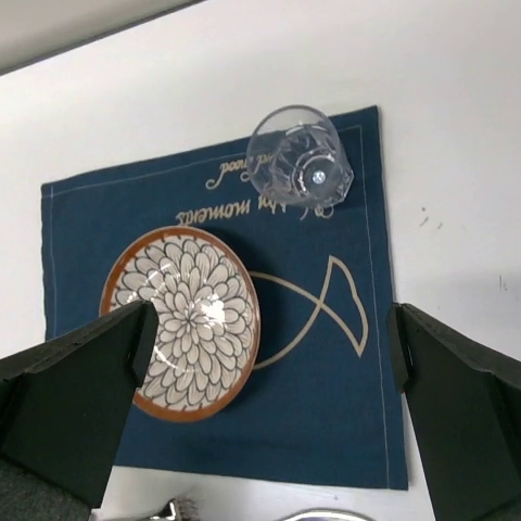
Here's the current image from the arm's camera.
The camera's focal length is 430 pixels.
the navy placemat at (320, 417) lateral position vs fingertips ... right 3.9 cm
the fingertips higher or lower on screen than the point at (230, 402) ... higher
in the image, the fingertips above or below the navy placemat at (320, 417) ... above
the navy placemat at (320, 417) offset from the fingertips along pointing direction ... 6.8 cm
